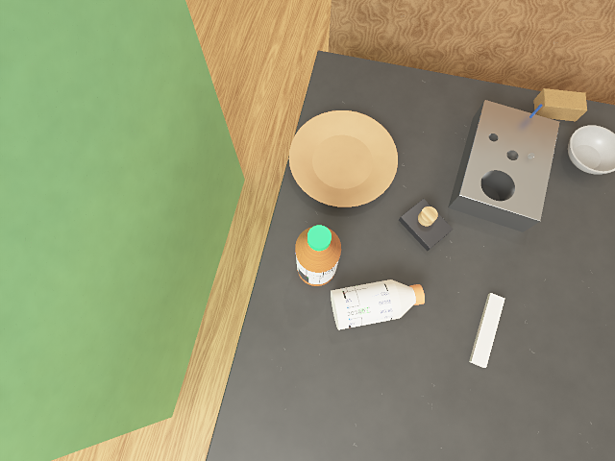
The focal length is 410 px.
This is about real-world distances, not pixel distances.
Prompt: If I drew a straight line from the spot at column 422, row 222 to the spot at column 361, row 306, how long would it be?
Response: About 17.9 cm

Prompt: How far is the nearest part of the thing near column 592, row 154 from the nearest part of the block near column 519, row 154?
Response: About 3.2 cm

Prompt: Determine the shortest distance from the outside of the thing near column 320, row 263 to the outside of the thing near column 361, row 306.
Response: About 1.7 cm

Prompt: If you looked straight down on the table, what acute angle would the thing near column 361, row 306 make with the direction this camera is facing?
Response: About 79°

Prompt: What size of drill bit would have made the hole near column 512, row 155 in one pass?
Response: About 1.9 cm

